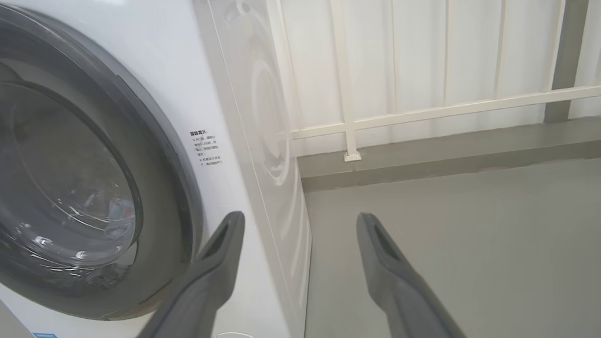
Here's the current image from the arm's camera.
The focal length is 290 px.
**The low raised kerb at pixel (473, 151) and the surface at (152, 266): which is further from the camera?
A) the low raised kerb at pixel (473, 151)
B) the surface at (152, 266)**
A

**Of the surface at (531, 204) and the surface at (406, 95), which one is farther from the camera?
A) the surface at (406, 95)
B) the surface at (531, 204)**
A

**The white railing at pixel (444, 110) — depth?
A) 5791mm
B) 2680mm
C) 1241mm**
C

**In terms of depth, which comes first from the camera: the surface at (425, 115) or the surface at (233, 164)?
A) the surface at (425, 115)
B) the surface at (233, 164)**
B

**What's the depth to the surface at (113, 196)?
A) 429mm
B) 245mm
C) 1311mm
D) 750mm**
A

**Please tell me the depth of the surface at (346, 48) as seen from the camera.
A) 538mm
B) 362mm
C) 1188mm
D) 799mm**
C

